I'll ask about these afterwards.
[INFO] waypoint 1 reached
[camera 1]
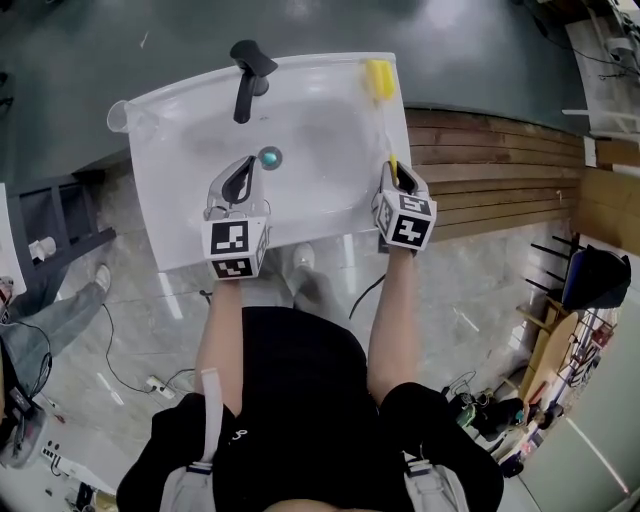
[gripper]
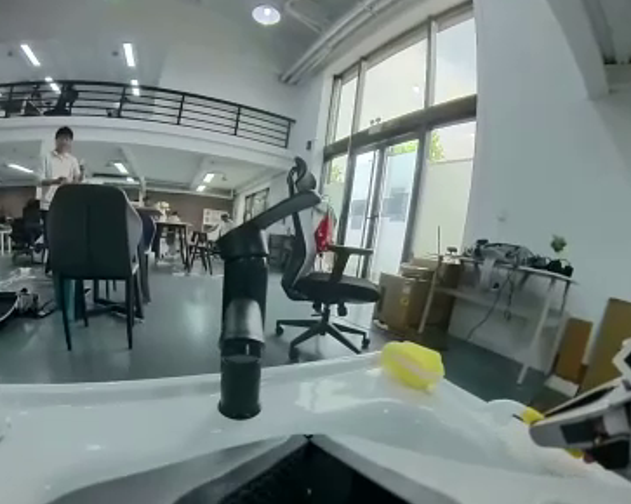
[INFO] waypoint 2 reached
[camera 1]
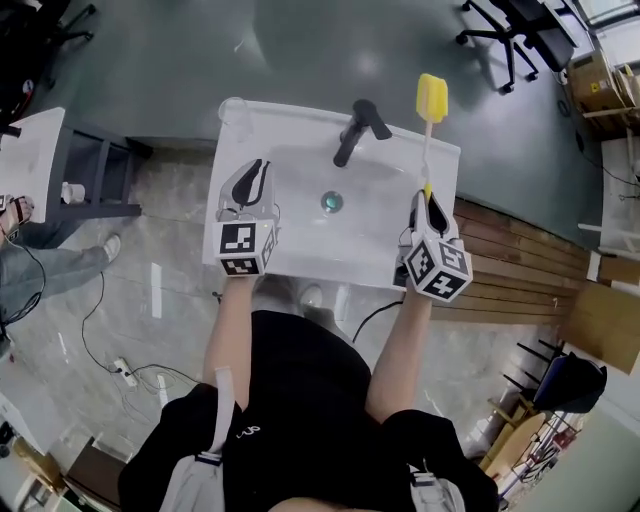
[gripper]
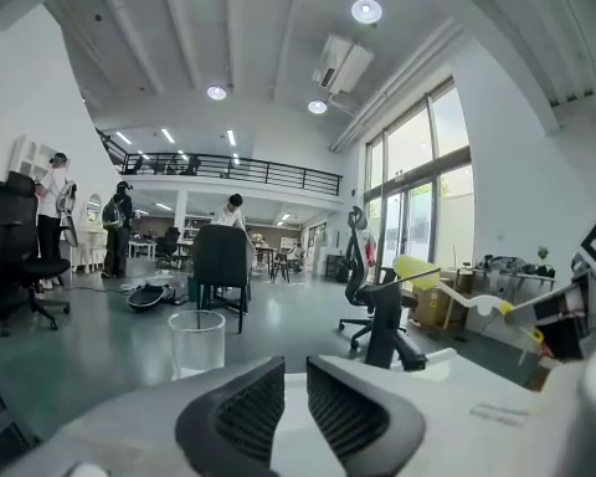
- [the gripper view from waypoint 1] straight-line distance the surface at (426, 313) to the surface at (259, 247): 2.3m
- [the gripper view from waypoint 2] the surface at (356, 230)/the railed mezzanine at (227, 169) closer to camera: the surface at (356, 230)
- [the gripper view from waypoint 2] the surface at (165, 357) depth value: 0.8m
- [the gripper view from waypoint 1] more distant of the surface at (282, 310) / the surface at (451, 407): the surface at (282, 310)
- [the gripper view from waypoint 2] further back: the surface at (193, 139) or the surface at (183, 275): the surface at (193, 139)
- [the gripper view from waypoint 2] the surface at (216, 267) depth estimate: 1.2m
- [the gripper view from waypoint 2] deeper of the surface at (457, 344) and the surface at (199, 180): the surface at (199, 180)
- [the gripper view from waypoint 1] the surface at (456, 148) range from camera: 3.0m
